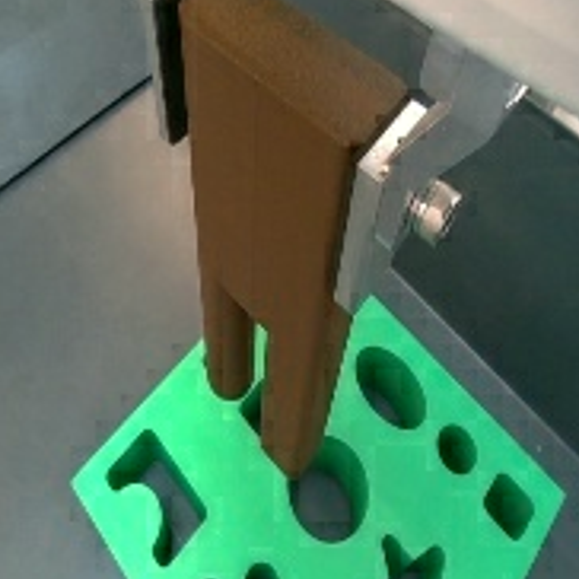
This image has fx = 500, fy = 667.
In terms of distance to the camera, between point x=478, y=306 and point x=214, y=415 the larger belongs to point x=478, y=306.
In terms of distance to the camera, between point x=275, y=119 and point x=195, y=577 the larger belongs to point x=195, y=577.
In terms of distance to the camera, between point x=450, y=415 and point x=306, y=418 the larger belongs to point x=450, y=415.
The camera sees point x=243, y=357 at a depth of 0.22 m.
